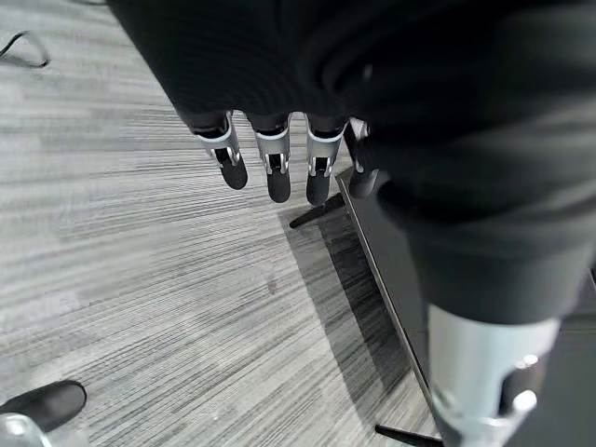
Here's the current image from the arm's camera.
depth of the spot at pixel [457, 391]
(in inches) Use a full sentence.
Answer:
The camera is separated from the spot at pixel [457, 391] by 3.0 in.
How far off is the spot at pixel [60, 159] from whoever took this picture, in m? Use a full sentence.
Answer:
In this image, the depth of the spot at pixel [60, 159] is roughly 0.522 m.
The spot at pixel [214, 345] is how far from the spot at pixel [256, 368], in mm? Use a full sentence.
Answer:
The spot at pixel [214, 345] lies at a distance from the spot at pixel [256, 368] of about 112 mm.
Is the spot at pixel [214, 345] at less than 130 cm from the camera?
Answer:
Yes.
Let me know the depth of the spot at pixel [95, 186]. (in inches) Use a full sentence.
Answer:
From the viewpoint of this photo, the spot at pixel [95, 186] is 21.2 in away.
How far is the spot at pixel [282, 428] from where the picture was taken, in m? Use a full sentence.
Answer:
From the viewpoint of this photo, the spot at pixel [282, 428] is 0.642 m away.
